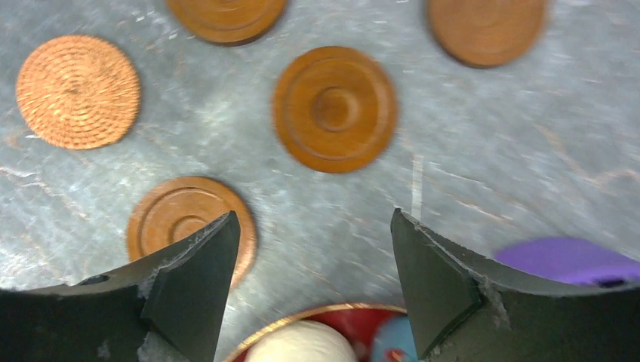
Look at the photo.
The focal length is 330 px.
Tell me whether the red tray at [356, 318] is left or right of the end effector. Answer in a sentence.
With the gripper as reference, the red tray at [356, 318] sits to the right.
How far is the red tray at [356, 318] in front of your fingers, counting only the direction they point? Answer in a sentence.
Along the gripper's pointing direction, the red tray at [356, 318] lies ahead of the fingertips by 6 mm.
